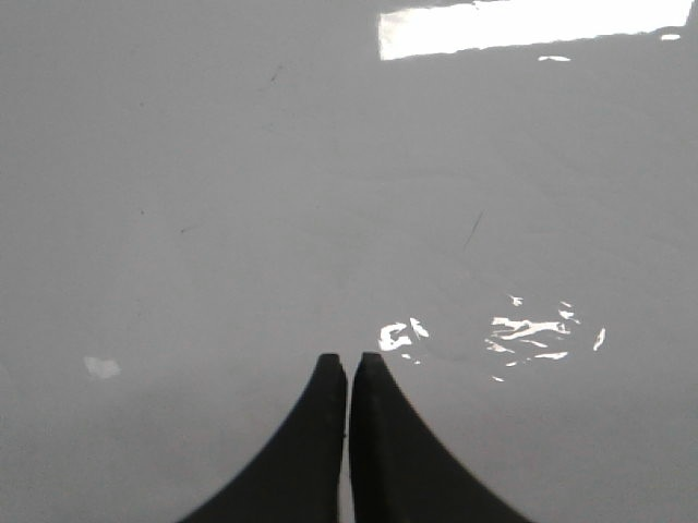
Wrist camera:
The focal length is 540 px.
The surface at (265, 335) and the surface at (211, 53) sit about 11.9 centimeters from each other.
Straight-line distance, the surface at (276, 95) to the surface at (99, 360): 12.3 centimeters.
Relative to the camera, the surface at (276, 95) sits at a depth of 22.2 centimeters.
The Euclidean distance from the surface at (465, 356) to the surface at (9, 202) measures 18.7 centimeters.
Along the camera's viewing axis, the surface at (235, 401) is 19.7 centimeters out.
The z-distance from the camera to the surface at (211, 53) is 22.6 centimeters.
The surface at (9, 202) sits 21.4 centimeters from the camera.
